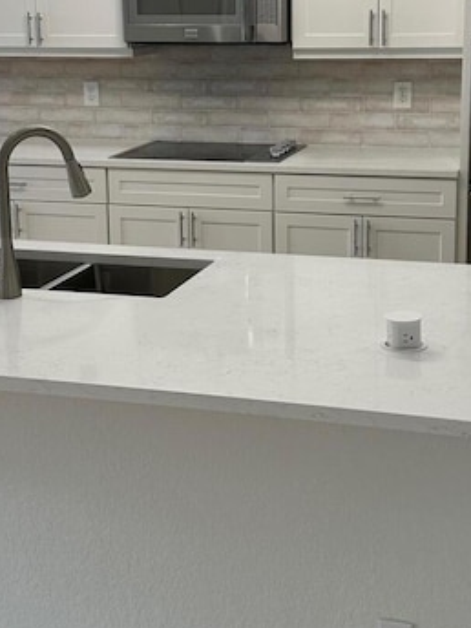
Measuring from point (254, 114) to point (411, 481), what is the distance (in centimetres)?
284

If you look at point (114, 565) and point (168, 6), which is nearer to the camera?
point (114, 565)

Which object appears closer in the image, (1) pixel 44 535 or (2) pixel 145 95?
(1) pixel 44 535

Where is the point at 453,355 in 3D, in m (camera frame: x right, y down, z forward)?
(0.38, 0.07, 1.88)

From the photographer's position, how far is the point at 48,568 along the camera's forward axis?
7.44 ft

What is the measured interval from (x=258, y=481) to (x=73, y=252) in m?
0.92

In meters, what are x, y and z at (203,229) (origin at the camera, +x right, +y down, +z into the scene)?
(-0.12, -0.33, 4.14)

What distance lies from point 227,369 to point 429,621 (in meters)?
0.63

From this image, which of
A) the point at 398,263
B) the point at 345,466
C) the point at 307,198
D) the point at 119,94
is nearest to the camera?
the point at 345,466

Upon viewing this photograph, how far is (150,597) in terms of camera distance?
221 centimetres

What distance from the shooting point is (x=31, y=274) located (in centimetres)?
278

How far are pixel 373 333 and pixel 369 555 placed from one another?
1.33 ft

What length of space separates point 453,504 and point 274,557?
1.19ft

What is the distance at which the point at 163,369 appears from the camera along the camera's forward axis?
184 cm

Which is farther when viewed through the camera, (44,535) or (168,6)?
(168,6)

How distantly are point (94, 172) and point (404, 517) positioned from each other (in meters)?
2.58

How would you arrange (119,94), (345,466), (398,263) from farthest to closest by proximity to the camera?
(119,94)
(398,263)
(345,466)

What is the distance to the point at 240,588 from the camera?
214 centimetres

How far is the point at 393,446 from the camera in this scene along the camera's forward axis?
195cm

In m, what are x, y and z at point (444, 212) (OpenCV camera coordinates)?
(0.76, -0.37, 3.90)

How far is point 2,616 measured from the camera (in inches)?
92.3

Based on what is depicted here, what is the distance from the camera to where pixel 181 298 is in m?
2.25

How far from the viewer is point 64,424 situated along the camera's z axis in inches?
85.0
